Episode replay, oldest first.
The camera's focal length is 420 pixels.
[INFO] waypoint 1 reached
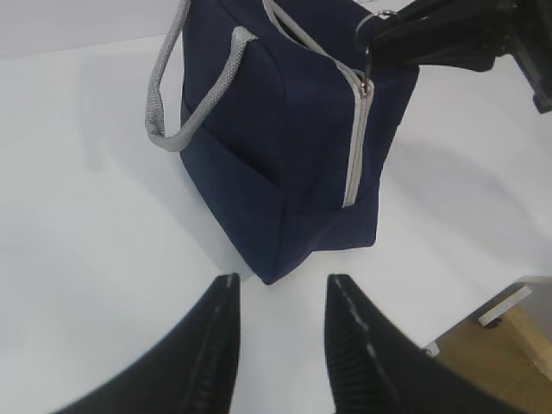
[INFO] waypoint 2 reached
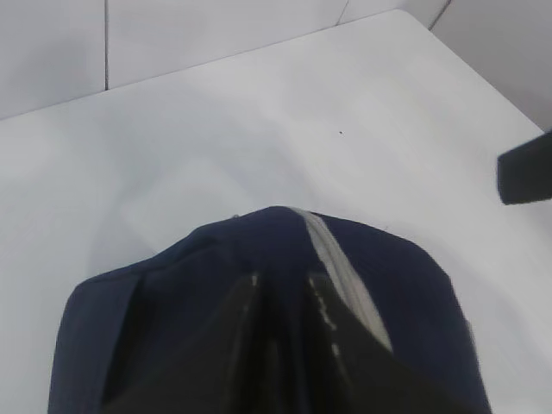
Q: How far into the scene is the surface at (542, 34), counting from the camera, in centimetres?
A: About 79.7 cm
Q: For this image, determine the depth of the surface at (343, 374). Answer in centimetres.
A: About 7.1 cm
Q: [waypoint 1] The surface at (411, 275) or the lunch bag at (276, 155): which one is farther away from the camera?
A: The surface at (411, 275)
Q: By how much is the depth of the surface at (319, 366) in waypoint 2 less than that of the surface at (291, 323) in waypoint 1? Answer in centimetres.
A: 33.2 cm
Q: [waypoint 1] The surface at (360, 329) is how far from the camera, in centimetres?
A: About 8.7 cm
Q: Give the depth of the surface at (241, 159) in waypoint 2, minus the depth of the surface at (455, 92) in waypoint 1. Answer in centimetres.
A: -24.3 cm
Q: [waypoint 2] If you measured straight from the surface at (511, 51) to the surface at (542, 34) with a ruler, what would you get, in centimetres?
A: About 6.7 cm
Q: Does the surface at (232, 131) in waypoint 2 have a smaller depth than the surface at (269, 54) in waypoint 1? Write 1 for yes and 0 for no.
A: 0
